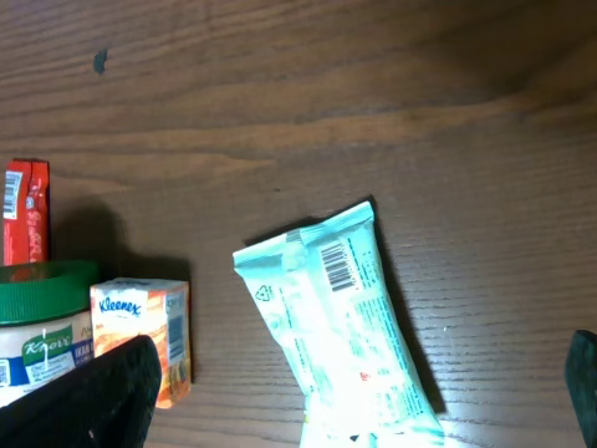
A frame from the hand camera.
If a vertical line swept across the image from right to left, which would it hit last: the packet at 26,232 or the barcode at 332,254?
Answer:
the packet
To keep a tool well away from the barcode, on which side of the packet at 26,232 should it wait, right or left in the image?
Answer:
left
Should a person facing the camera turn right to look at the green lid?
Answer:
yes
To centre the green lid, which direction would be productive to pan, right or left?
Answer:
left
